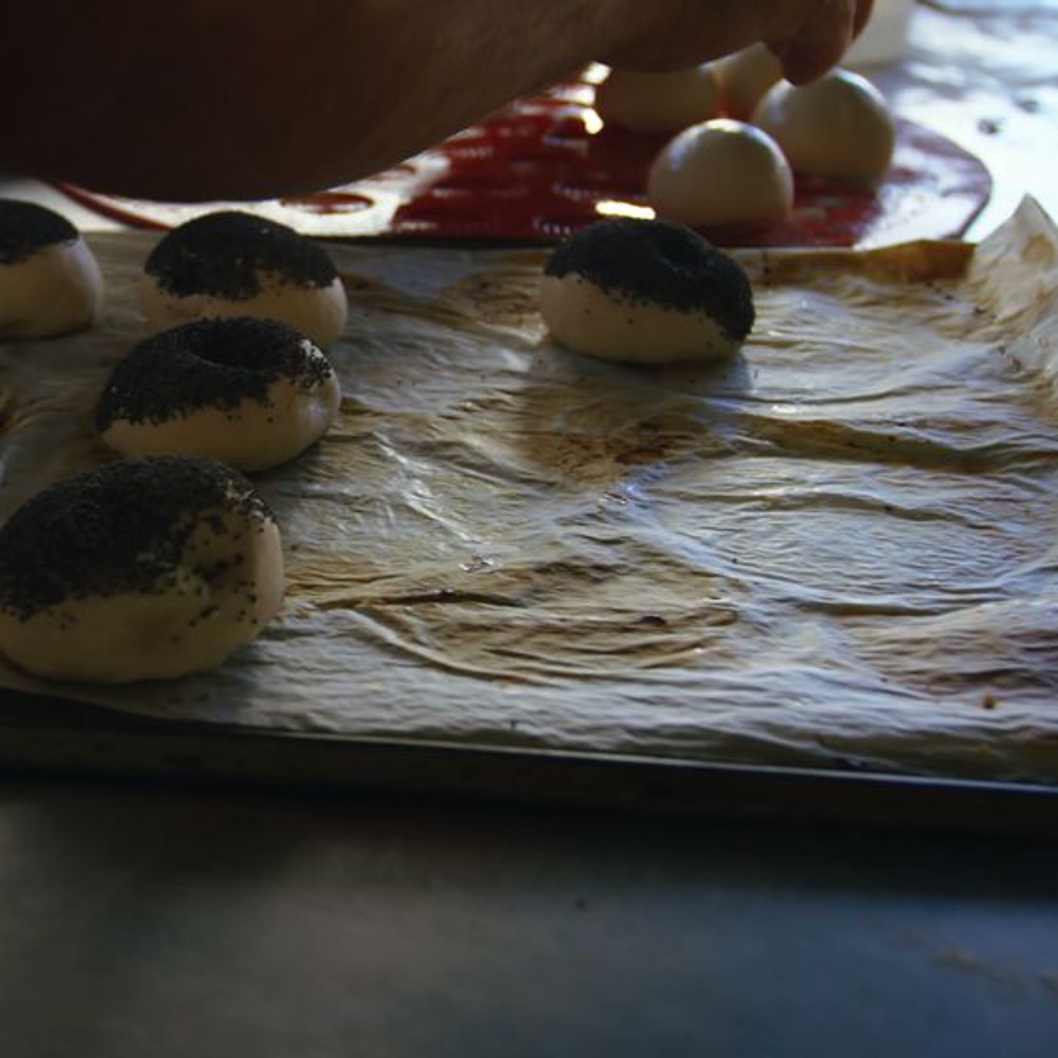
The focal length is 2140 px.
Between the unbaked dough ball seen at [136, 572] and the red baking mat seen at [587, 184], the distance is 48.3cm.
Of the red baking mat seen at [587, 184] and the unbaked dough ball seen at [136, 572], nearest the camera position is the unbaked dough ball.
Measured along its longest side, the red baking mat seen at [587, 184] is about 41.4cm.
